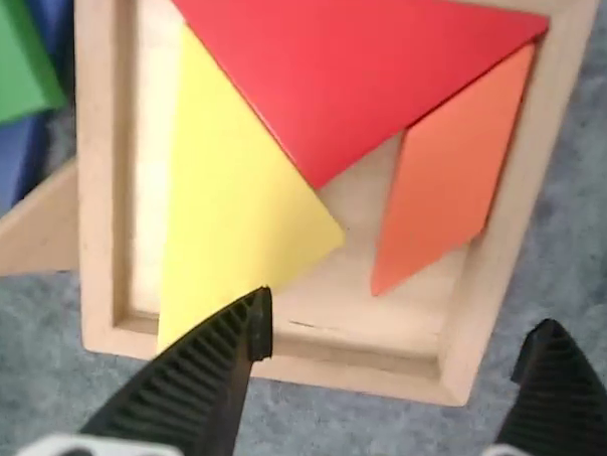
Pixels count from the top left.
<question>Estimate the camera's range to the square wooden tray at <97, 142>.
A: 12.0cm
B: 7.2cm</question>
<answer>A</answer>
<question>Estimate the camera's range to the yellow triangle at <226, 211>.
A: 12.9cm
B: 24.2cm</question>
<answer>A</answer>
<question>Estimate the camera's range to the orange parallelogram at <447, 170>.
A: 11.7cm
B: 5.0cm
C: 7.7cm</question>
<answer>A</answer>
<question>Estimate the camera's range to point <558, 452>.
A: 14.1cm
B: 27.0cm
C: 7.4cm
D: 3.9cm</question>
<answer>C</answer>
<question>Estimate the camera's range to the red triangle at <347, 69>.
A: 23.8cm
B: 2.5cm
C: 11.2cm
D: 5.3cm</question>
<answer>C</answer>
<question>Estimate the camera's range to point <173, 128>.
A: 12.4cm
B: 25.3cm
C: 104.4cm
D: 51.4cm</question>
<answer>A</answer>
